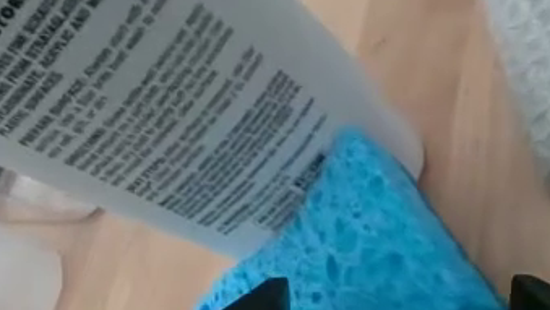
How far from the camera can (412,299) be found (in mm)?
113

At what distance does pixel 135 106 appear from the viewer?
110 mm

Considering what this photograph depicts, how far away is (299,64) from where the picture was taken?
0.124m

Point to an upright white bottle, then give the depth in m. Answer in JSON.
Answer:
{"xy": [116, 83], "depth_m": 0.106}

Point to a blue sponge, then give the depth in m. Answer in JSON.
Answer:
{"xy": [359, 309], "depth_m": 0.121}

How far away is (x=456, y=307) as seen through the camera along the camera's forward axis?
106mm

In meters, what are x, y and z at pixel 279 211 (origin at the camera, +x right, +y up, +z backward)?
(0.002, -0.015, -0.142)

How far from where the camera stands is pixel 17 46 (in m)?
0.096

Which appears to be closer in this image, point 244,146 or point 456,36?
point 244,146

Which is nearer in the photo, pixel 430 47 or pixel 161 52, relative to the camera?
pixel 161 52

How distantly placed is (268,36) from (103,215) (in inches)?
7.84

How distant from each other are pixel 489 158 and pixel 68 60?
0.115m

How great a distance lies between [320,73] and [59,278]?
0.211m

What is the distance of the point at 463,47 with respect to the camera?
7.01 inches

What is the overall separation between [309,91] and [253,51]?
1.9cm

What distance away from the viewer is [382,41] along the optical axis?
0.206 m

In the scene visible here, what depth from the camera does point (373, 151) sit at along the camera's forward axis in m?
0.136

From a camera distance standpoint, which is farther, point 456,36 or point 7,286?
point 7,286

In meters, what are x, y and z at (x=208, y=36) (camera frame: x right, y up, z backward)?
(-0.013, 0.023, -0.109)
